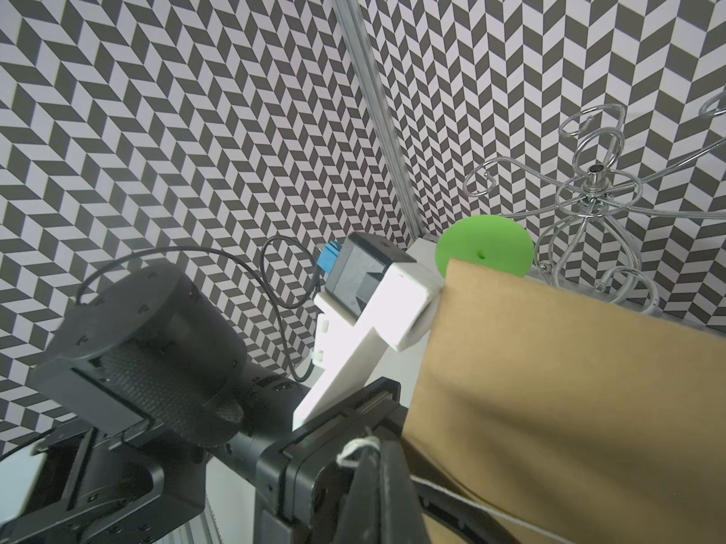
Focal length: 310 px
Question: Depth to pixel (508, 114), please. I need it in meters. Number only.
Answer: 0.481

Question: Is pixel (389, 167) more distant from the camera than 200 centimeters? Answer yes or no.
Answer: No

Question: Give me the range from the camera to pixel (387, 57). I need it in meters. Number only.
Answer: 0.586

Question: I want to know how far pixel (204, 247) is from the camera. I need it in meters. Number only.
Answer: 0.516

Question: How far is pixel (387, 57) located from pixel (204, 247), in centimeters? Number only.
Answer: 46.9

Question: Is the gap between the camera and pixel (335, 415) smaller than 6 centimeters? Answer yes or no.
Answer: No

